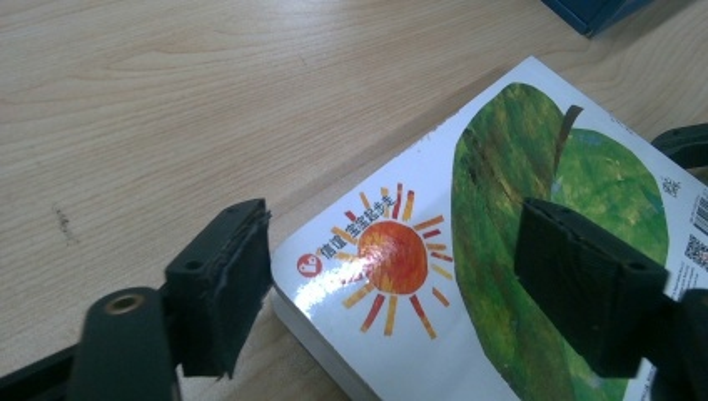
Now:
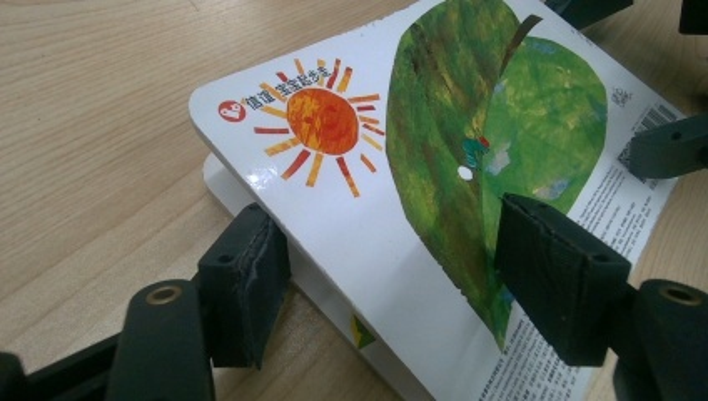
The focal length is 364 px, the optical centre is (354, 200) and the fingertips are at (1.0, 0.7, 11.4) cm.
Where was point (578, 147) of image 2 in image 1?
[644, 244]
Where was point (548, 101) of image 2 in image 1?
[605, 196]
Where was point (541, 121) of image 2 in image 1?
[603, 219]
